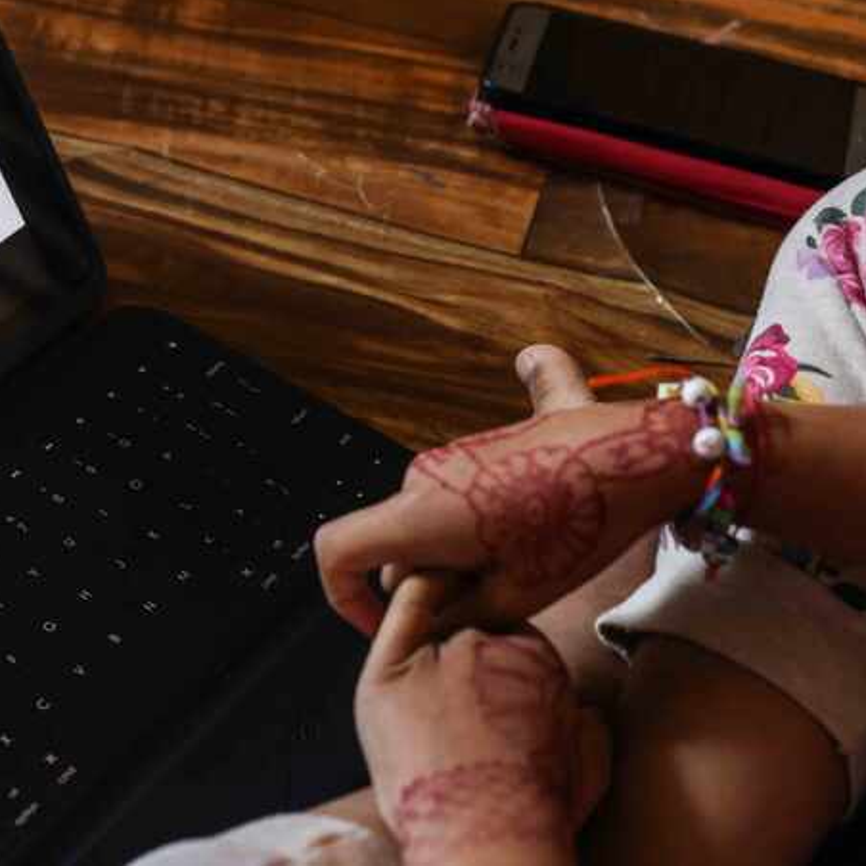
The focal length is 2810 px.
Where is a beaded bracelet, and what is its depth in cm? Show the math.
Location: (723, 456)
Opposite edges: (713, 384), (713, 573)
Size in pixels = 573 - 384 = 189 px
Actual size: about 5.4 cm
Distance from the camera = focal length * actual size / size in pixels = 2810 * 5.4 / 189 = 80.3 cm
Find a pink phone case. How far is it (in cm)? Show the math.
Location: (648, 165)
Opposite edges: (472, 119), (813, 204)
Size in pixels = sqrt((813 - 472)^2 + (204 - 119)^2) = 351 px
Actual size: about 13.5 cm
Distance from the camera = focal length * actual size / size in pixels = 2810 * 13.5 / 351 = 108.1 cm
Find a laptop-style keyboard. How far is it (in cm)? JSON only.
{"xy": [39, 612], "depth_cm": 90.9}
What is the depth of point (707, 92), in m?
1.09
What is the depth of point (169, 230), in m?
1.07
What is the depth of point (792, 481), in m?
0.81
